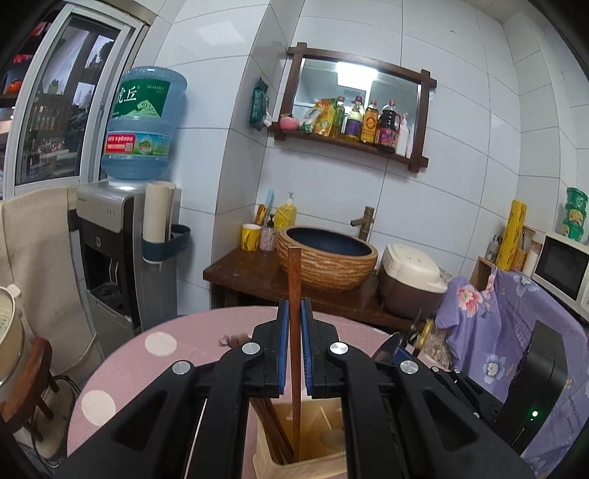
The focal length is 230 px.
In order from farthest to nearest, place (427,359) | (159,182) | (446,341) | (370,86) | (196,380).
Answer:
(370,86), (446,341), (159,182), (427,359), (196,380)

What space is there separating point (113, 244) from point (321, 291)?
688mm

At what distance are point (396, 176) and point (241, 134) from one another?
71.9 centimetres

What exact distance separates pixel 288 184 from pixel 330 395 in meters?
1.058

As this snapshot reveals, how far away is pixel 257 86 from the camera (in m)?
0.706

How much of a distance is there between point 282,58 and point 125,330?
1360 mm

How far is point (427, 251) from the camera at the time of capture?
1030 millimetres

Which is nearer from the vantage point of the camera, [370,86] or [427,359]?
[427,359]

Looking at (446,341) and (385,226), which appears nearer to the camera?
(446,341)

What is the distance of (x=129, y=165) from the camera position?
1.696 ft

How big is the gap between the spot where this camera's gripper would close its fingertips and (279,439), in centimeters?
15.4

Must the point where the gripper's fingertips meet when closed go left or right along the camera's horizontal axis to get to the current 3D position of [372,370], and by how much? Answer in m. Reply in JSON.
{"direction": "right", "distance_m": 0.026}

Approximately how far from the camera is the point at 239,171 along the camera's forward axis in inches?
32.67

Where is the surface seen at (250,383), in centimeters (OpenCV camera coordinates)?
(-1.5, 4.7, 6.7)

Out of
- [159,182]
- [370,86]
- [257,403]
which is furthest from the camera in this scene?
[370,86]

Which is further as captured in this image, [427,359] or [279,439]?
[427,359]

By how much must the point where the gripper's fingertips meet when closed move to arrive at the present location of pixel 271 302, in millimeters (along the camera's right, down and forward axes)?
(-79, 151, 612)

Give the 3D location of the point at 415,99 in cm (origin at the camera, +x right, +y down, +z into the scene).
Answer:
(60.5, -74.2, 83.6)

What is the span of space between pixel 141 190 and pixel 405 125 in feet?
3.473

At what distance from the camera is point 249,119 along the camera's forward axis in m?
0.752

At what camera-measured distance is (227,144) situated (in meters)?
0.675

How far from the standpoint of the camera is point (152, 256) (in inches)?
22.39

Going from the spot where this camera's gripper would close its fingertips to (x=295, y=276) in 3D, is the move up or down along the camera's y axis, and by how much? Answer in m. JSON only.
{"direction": "up", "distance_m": 0.019}

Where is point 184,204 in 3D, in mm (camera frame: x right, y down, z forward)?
(-402, -157, 746)

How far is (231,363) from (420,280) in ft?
2.123

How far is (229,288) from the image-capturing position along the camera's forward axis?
28.65 inches

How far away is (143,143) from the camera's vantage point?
0.511 metres
